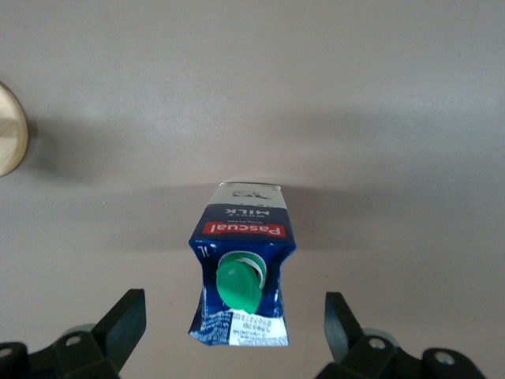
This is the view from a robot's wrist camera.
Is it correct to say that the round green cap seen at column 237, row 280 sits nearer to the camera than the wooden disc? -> Yes.
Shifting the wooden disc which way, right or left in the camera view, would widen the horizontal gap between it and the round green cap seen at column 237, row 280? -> Left.
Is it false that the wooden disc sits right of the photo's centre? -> Yes.
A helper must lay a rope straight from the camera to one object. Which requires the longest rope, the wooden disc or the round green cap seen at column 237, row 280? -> The wooden disc.
